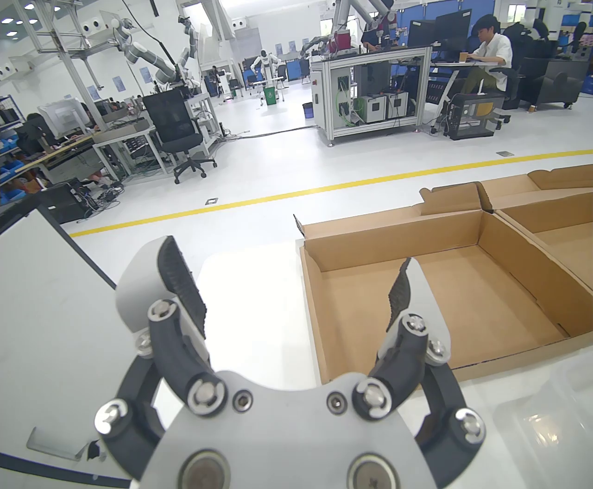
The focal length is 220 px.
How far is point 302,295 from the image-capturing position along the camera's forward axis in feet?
1.241

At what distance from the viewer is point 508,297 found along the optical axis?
0.975ft

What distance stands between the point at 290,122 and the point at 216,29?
199.1 cm

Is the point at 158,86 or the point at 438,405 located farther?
the point at 158,86

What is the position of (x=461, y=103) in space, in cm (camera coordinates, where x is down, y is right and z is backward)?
(-150.9, 181.0, -218.1)

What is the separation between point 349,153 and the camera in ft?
8.408

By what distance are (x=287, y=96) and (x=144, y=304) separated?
7.048 m

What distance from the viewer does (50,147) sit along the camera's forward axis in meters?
2.594

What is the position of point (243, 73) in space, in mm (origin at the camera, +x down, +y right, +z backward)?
(-4714, -1224, -5792)

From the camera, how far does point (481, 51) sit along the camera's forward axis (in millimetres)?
2233

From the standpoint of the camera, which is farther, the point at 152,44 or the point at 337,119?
the point at 152,44

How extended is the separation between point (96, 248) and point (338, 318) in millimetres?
2484

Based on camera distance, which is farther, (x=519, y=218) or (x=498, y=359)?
(x=519, y=218)

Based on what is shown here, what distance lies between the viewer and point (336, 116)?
8.936ft

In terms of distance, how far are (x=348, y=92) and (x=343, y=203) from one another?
169.6cm

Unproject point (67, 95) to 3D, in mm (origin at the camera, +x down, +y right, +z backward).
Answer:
(-3104, -4505, -4045)

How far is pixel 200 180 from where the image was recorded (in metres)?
2.755

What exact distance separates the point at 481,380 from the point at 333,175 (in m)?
2.187

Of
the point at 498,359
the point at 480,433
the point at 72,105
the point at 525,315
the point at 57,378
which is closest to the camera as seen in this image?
the point at 480,433

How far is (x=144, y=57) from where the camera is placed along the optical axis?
100.94 inches

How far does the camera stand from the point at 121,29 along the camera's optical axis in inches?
103.55

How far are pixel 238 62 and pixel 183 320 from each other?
7.377 meters

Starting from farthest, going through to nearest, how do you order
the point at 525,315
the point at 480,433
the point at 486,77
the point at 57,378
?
the point at 486,77 > the point at 57,378 > the point at 525,315 > the point at 480,433
